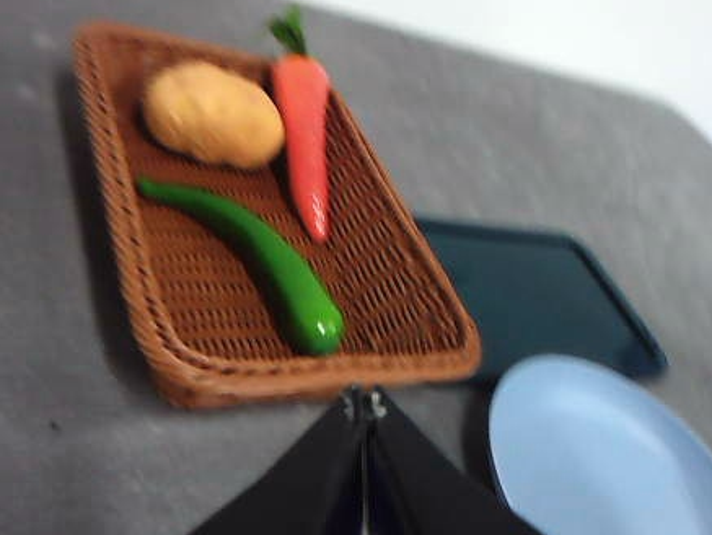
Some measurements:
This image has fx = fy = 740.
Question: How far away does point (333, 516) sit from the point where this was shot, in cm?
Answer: approximately 9.5 cm

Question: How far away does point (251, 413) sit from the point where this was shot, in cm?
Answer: approximately 38.8 cm

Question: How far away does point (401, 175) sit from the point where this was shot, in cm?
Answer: approximately 62.6 cm

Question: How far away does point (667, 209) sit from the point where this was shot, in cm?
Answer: approximately 83.5 cm

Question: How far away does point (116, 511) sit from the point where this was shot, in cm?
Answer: approximately 32.3 cm

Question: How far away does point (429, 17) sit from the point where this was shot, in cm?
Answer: approximately 86.7 cm

